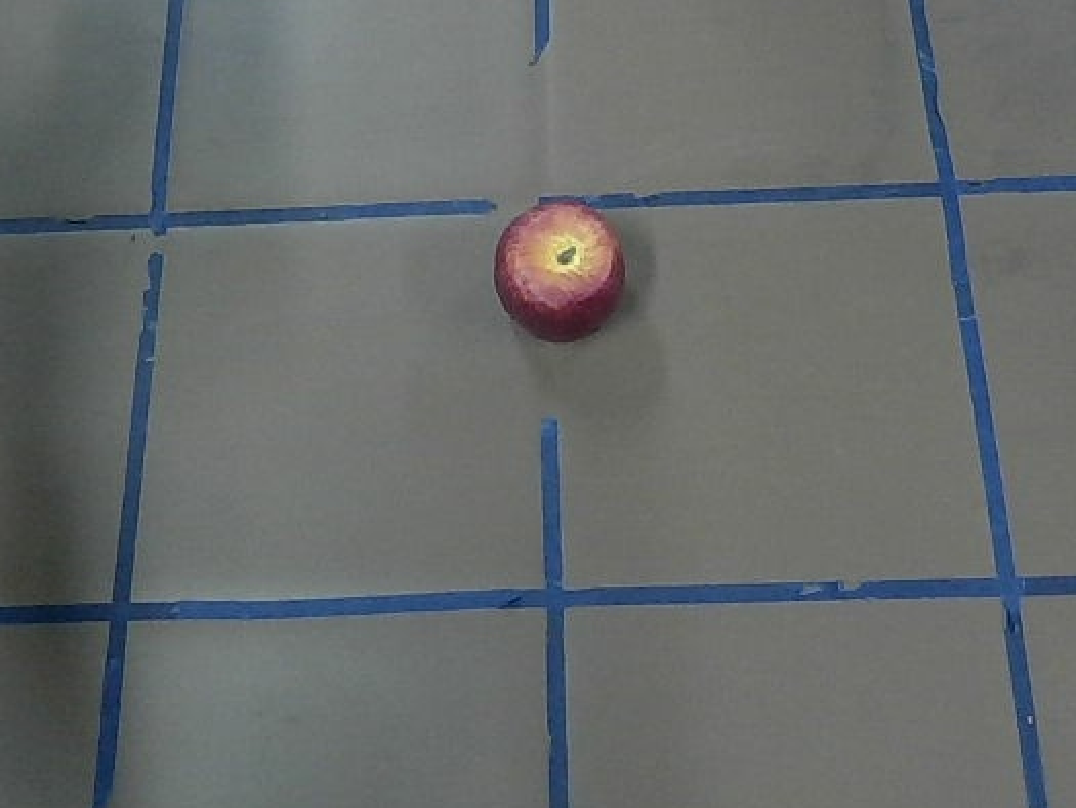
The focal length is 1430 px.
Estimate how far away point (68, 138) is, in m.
0.93
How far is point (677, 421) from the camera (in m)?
0.82
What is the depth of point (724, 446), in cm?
81.4
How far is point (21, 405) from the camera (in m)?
0.85
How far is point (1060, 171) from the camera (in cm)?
87.3
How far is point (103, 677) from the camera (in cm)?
77.7
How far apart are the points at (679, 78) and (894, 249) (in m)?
0.17
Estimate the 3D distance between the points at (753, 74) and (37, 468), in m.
0.50
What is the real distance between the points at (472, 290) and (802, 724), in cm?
30.6
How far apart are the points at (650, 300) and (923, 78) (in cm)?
22.8
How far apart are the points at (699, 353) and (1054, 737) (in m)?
0.27
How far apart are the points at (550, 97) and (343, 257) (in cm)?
16.8
